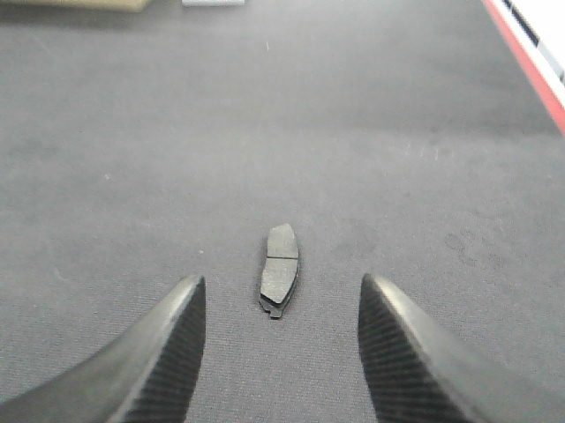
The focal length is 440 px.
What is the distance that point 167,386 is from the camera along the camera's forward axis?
8.4cm

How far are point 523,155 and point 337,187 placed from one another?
10.21 inches

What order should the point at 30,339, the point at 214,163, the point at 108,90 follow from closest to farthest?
the point at 30,339
the point at 214,163
the point at 108,90

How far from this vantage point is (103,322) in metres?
0.401

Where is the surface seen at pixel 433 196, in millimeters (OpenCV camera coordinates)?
(182, -2, 523)

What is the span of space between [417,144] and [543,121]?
0.667 feet

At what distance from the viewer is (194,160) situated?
0.574 metres

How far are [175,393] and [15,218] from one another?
1.614 ft

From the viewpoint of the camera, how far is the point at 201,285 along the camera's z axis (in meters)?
0.115

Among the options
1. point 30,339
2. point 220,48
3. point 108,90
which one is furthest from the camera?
point 220,48

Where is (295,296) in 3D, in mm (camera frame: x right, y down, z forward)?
(13, 95, 421)

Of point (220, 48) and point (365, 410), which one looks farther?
point (220, 48)

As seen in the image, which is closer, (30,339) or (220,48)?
(30,339)

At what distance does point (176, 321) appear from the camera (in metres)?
0.089

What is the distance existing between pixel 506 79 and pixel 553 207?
310 mm

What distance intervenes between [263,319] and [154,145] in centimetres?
31.0

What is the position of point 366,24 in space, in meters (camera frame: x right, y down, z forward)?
(0.174, -0.357, 0.899)

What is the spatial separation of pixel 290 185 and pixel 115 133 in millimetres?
268

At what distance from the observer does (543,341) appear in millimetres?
386

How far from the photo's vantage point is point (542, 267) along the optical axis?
1.459ft

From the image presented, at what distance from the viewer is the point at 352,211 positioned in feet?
1.651

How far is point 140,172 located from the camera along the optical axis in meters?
0.556

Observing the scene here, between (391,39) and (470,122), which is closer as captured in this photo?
(470,122)
